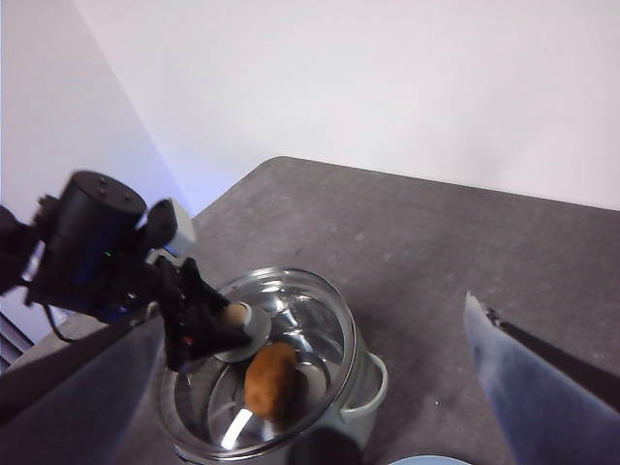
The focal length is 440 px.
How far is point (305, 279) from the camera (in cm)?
55.1
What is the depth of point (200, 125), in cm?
128.8
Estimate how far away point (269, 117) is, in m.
1.074
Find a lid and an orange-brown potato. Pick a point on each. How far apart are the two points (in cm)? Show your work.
Lid: pixel (207, 420), depth ≈ 53.9 cm
Orange-brown potato: pixel (269, 377), depth ≈ 50.4 cm
Offset in the image plane ≈ 10.3 cm
Depth offset = 53.9 - 50.4 = 3.5 cm
Distance = sqrt(offset in the image plane^2 + depth offset^2) = sqrt(10.3^2 + 3.5^2) = 10.9 cm
